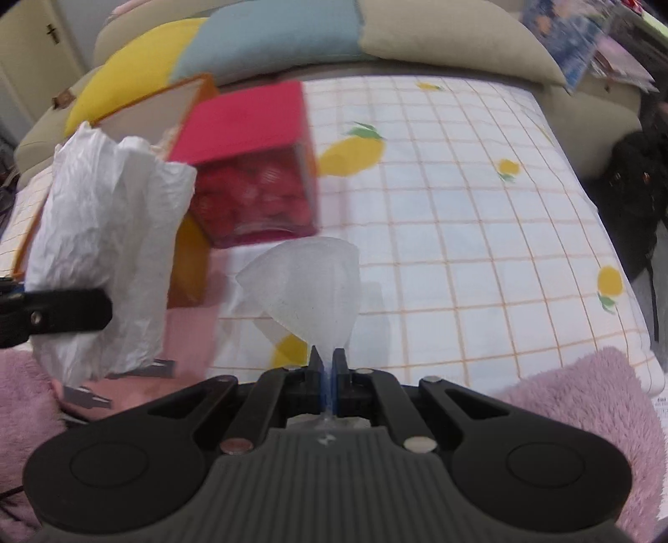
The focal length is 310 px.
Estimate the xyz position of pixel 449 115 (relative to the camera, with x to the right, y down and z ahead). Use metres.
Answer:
(0.178, -0.247, 0.392)

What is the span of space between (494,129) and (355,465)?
474 millimetres

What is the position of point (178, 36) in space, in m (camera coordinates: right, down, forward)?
(-0.388, -0.630, 0.544)

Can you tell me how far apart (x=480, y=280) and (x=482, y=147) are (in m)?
0.21

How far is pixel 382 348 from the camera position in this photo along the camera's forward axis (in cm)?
24.8

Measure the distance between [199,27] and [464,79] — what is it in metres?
0.64

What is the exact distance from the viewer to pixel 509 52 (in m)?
0.40

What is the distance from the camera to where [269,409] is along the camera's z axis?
0.233 ft

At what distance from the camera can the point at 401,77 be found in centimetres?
46.1

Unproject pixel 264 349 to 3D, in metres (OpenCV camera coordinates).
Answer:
(-0.055, 0.057, 0.256)

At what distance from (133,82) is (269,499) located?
0.79 meters

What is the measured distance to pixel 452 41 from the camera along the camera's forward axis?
0.41 m

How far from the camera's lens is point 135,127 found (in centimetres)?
37.1

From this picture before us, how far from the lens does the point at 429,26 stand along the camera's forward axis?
0.41 meters

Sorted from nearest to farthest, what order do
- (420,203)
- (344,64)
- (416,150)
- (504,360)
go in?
(504,360) < (420,203) < (416,150) < (344,64)

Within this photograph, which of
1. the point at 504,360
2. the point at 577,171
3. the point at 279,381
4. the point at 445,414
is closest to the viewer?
the point at 445,414

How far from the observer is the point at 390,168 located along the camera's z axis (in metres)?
0.34

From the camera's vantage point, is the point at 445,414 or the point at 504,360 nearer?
the point at 445,414

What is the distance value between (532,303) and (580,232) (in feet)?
0.43

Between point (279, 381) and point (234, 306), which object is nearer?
point (279, 381)

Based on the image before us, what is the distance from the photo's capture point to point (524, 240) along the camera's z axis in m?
0.28

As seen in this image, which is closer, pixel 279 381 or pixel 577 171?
pixel 279 381

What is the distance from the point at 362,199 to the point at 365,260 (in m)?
0.08
